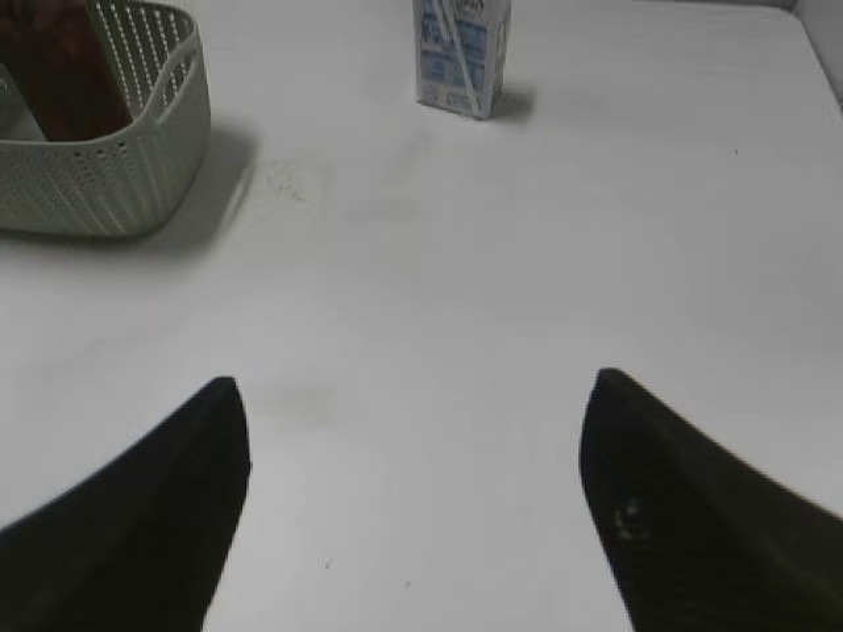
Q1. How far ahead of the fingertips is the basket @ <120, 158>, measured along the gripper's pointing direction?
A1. 10.2 inches

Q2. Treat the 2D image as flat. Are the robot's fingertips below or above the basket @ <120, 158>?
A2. below

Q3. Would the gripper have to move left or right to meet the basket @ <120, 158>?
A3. left

